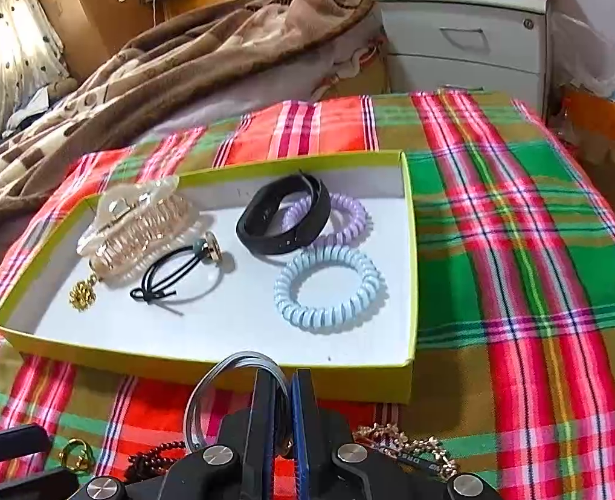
### Which lies at a shorter distance from the camera: point [476, 428] or point [259, 451]?
point [259, 451]

### What is the depth value of point [63, 20]? A rough figure will do.
roughly 159 cm

### Find the distance between point [350, 317] and the camera. A rough figure will do.
roughly 18 cm

### Please tell me the depth of point [493, 146] as seen from the camera. A rough figure will do.
roughly 27 cm

